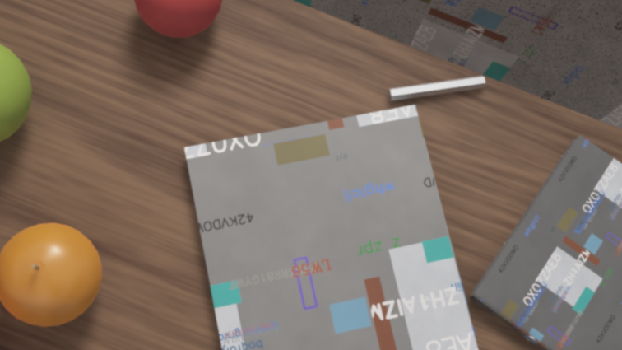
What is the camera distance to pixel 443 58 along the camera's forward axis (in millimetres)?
1380

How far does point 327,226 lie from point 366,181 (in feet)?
0.14

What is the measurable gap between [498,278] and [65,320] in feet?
0.92

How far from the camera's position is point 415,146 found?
0.58m

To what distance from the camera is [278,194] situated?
0.56m

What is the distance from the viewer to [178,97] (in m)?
0.58

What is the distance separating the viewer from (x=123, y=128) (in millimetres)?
577

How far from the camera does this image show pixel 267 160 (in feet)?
1.86

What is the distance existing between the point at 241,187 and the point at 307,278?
7.5cm

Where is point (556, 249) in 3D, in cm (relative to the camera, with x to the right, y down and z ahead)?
(16.7, 5.1, 56.7)

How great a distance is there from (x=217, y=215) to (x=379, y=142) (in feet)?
0.40

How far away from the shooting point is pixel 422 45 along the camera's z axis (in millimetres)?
1366

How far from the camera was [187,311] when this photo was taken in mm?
550

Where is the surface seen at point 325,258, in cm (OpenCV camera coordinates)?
(1.0, 5.5, 55.5)

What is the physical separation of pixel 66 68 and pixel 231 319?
0.691ft

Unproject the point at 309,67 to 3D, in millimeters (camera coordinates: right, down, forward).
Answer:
(-1, -77, 598)

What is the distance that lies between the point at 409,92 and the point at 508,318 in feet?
0.56

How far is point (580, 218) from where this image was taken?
0.57 metres
